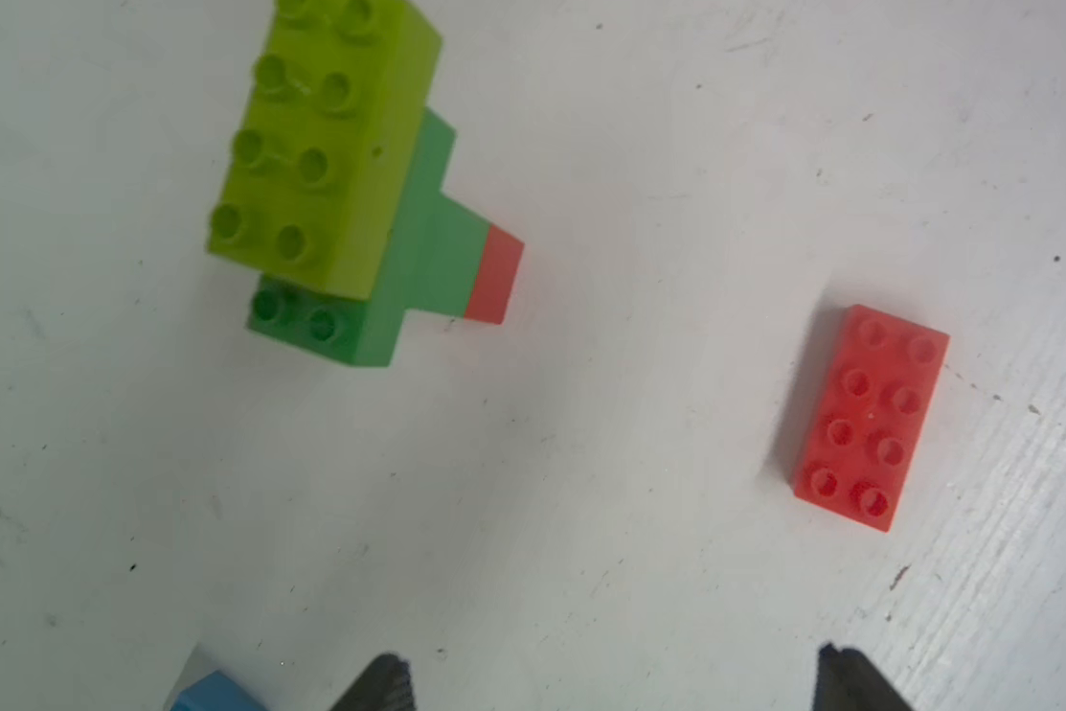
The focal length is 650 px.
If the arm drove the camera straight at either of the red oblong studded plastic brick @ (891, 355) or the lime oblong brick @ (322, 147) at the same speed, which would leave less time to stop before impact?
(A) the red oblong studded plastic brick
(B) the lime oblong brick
B
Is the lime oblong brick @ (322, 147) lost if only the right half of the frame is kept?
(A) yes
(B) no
A
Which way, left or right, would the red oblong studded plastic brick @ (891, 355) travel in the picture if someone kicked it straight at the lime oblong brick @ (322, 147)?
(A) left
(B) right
A
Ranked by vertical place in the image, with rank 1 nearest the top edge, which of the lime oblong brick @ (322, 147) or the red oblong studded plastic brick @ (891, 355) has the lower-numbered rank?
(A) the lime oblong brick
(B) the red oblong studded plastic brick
A
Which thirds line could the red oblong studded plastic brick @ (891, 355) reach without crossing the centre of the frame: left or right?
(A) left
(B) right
B
